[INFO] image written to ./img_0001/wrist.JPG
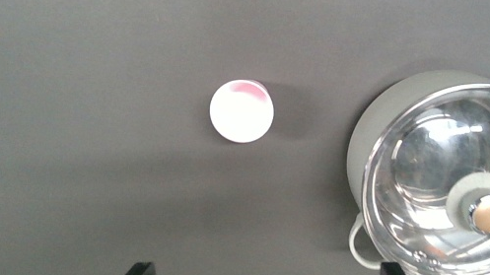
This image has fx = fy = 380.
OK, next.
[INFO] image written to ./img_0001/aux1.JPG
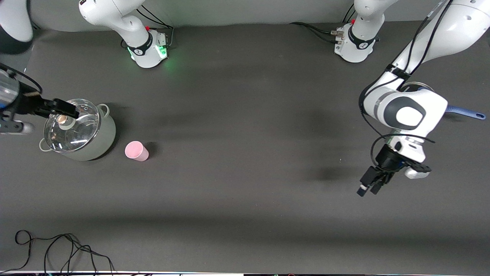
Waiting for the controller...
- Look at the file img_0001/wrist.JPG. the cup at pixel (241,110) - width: 78 millimeters
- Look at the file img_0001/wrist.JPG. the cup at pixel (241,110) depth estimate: 464 millimeters
